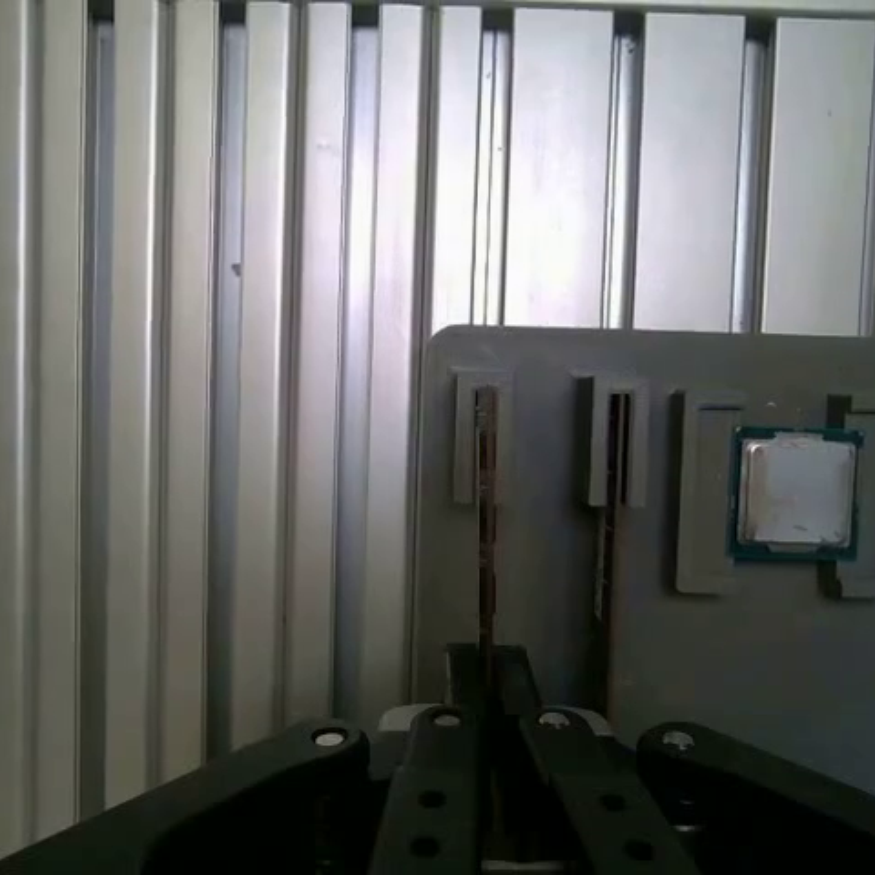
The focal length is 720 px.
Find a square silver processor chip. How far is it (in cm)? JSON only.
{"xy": [799, 474], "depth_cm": 19.7}
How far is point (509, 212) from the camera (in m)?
0.21
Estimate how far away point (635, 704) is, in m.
0.21
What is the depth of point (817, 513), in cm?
19.9
